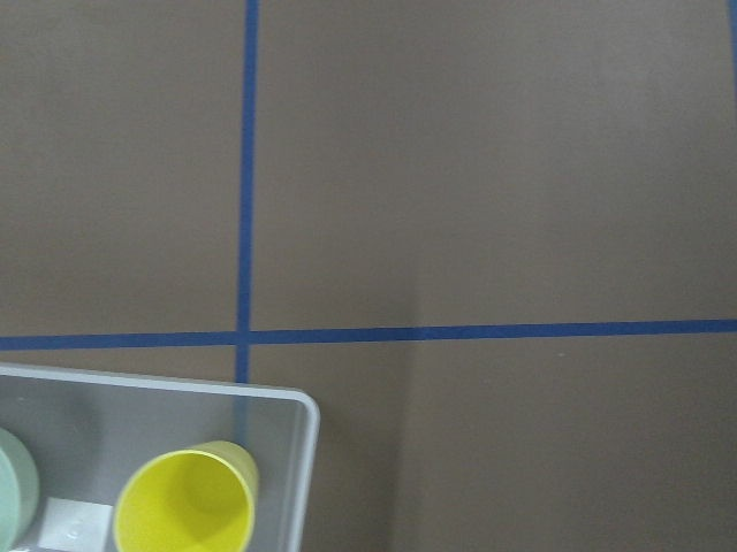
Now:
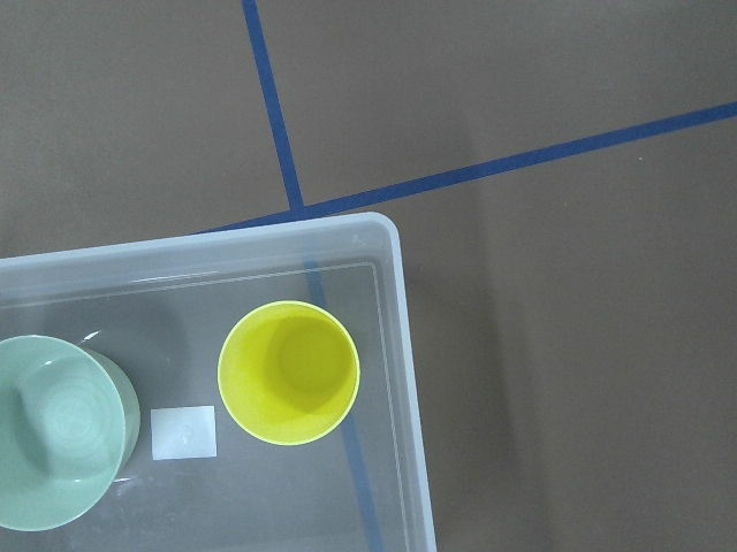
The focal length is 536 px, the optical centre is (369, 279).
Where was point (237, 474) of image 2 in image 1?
out of view
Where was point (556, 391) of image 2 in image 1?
out of view
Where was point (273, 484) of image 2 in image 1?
out of view
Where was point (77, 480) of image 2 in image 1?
out of view
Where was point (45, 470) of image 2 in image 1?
out of view
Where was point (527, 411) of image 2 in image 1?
out of view
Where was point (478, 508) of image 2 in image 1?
out of view
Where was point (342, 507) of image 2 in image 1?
out of view
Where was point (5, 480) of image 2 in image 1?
out of view
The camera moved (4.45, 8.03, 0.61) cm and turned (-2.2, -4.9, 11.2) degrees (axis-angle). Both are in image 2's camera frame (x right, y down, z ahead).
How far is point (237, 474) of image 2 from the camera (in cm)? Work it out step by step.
Match in image 1: out of view, so can't triangulate
Depth ~ 36.5 cm
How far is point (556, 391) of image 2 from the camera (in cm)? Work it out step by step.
Match in image 1: out of view, so can't triangulate
Depth ~ 36.1 cm
